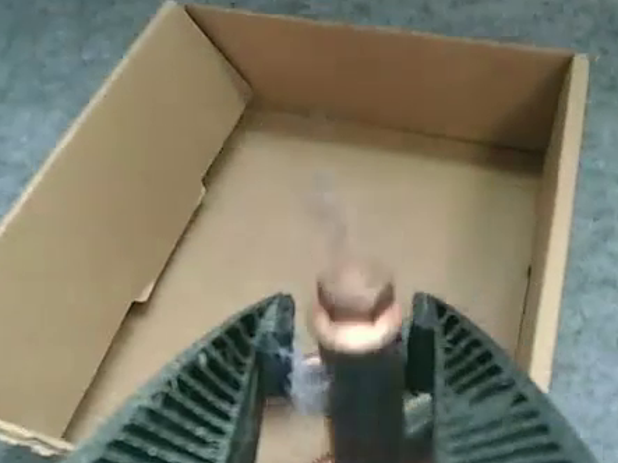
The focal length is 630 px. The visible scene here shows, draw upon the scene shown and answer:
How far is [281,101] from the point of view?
0.257m

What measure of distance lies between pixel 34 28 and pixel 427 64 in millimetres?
221

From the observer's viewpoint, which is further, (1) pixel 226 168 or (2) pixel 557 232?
(1) pixel 226 168

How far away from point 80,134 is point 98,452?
0.140 metres

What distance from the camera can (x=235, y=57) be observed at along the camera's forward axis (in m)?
0.247

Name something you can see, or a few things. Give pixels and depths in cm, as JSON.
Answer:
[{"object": "cardboard box", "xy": [70, 276], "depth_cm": 20.0}]

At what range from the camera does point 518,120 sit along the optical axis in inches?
8.75

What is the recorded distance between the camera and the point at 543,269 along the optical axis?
16.0cm

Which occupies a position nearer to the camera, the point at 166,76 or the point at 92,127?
the point at 92,127

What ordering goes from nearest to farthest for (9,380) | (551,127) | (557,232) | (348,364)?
(348,364) < (557,232) < (9,380) < (551,127)

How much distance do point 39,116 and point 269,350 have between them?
22.9cm

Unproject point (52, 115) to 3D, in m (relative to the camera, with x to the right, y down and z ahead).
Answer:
(-0.116, -0.053, 0.291)

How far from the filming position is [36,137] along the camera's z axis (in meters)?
0.284

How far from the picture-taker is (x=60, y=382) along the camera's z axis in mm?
198

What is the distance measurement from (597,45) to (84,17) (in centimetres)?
25.3

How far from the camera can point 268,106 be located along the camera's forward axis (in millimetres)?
263

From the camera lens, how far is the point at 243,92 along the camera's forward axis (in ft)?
0.837

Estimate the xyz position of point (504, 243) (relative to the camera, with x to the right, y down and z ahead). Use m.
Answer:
(0.068, 0.004, 0.215)
